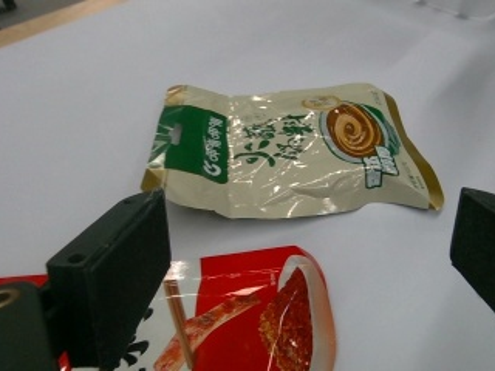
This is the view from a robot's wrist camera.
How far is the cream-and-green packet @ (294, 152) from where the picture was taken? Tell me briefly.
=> I'd estimate 22.3 centimeters.
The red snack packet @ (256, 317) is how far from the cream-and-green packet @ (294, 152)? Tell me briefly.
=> It comes to 11.2 centimeters.
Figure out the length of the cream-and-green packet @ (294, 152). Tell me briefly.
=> I make the cream-and-green packet @ (294, 152) about 17.5 centimeters.
